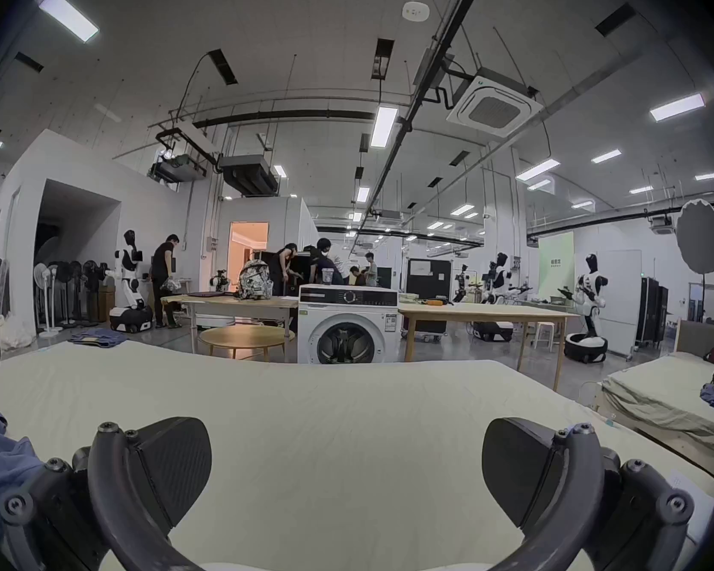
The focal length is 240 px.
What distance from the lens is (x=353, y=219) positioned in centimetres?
872.1

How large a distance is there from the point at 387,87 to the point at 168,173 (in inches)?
200.34

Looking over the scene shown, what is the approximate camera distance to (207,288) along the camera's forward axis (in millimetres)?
5517

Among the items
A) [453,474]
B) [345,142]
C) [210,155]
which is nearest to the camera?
[453,474]

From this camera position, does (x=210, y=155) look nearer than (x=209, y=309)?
No

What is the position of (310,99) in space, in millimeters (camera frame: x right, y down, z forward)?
(-799, -3444, 3610)

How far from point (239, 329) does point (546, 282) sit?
5395 millimetres

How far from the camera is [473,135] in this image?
5.588 meters

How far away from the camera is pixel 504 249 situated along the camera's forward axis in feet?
19.139

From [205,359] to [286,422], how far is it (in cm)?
52.6

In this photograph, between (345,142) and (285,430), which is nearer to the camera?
(285,430)

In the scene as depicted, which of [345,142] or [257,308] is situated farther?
[345,142]

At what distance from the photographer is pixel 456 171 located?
7.990 meters

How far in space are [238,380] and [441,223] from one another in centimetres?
844.4

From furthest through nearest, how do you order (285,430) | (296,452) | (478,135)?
1. (478,135)
2. (285,430)
3. (296,452)

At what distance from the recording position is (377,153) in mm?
7392

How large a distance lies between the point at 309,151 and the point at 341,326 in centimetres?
764.1

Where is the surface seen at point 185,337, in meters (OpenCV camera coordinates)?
(-2.424, 0.704, 2.832)

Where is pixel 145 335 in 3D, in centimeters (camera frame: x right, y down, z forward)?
(-302.0, 66.0, 254.3)

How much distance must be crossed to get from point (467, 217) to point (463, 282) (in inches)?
112.97

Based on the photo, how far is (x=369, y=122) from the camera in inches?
221.17

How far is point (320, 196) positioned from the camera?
342.38 inches

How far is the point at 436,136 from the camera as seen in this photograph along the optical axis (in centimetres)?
595.4
